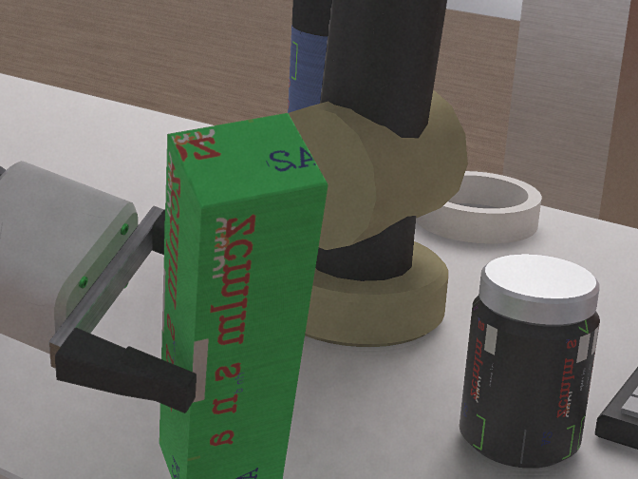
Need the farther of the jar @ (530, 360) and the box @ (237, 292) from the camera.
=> jar
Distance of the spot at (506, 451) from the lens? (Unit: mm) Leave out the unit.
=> 626
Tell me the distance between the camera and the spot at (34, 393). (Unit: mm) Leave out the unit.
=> 675
